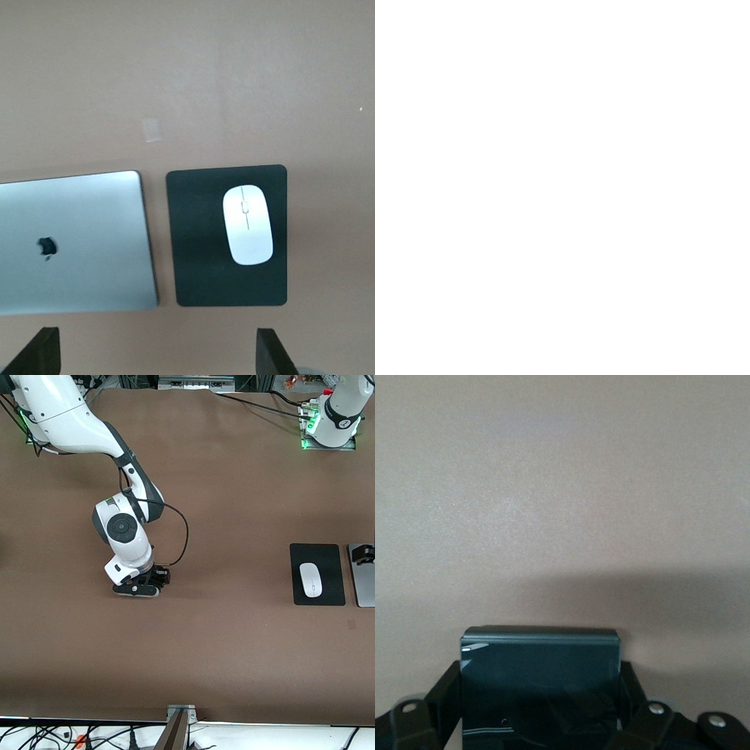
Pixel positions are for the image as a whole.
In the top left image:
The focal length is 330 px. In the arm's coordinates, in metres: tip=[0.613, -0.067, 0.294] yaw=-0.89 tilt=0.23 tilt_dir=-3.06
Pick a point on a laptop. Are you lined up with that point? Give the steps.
Laptop: at (52, 249)
Going straight down, the gripper lands at: (201, 194)
Gap right in the image ≈ -0.223 m
Gap up in the image ≈ -0.086 m
Image right, in the arm's axes = (cos(yaw), sin(yaw)) = (cos(-0.89), sin(-0.89)) = (0.629, -0.777)
Image up, in the arm's axes = (-sin(yaw), cos(yaw)) = (0.777, 0.629)
Move = gap right × image right + gap up × image up = -0.223 × (0.629, -0.777) + (-0.086) × (0.777, 0.629) = (-0.207, 0.119) m
New position = tip + move = (0.613, -0.067) + (-0.207, 0.119) = (0.406, 0.052) m
Distance to move = √((-0.207)² + 0.119²) = 0.239 m
Lined up (within 0.02 m)? 0.239 ≥ 0.02, so no
